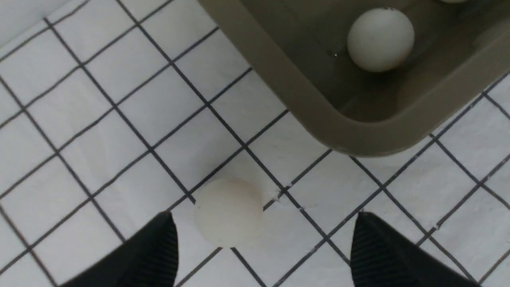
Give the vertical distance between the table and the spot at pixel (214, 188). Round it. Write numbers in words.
three centimetres
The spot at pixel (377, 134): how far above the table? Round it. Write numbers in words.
nine centimetres
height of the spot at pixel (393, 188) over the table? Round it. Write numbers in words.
zero centimetres
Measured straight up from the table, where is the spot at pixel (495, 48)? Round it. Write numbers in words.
nine centimetres
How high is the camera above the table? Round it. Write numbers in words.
twenty-three centimetres
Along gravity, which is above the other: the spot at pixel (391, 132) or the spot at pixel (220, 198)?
the spot at pixel (391, 132)
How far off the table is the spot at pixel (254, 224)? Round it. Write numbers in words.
two centimetres
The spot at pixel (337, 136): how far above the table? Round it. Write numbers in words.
nine centimetres
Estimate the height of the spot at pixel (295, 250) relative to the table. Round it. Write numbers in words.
zero centimetres
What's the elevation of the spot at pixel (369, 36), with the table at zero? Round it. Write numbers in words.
three centimetres
